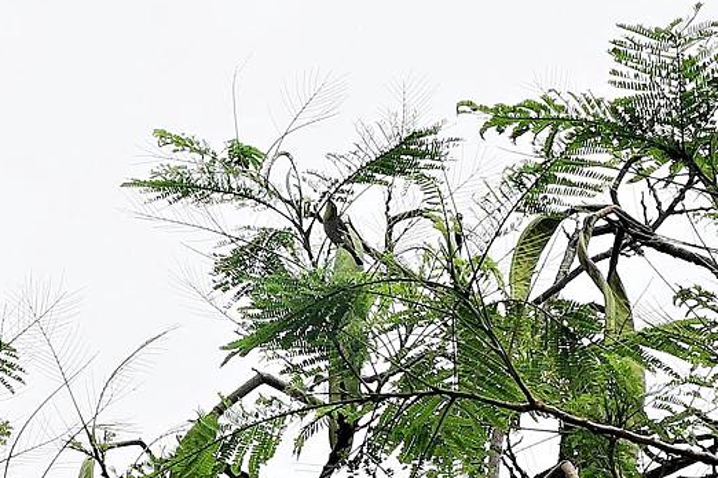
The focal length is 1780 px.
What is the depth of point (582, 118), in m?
2.146
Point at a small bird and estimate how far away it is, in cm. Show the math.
Pixel: (339, 231)
Edge pixels: (326, 201), (361, 265)
Size in pixels = sqrt((361 - 326)^2 + (265 - 201)^2) = 73 px
True size: about 11.0 cm
Depth = focal length * true size / size in pixels = 1780 * 11.0 / 73 = 268.2 cm
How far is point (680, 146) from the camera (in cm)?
211.0
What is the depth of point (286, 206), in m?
2.731
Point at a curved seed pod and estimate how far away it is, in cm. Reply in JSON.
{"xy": [614, 328], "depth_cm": 221.4}
